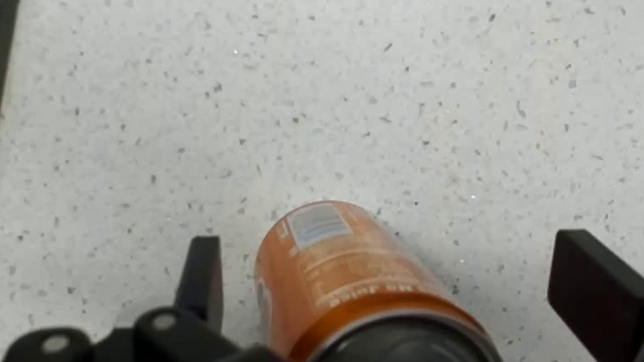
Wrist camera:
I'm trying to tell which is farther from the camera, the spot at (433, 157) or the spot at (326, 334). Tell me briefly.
That's the spot at (433, 157).

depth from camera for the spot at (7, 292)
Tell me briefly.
The spot at (7, 292) sits about 226 mm away.

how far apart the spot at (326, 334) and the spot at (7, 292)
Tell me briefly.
They're about 148 mm apart.

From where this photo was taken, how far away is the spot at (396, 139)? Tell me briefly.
240 mm, roughly.

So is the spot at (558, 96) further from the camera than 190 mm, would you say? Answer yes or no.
yes

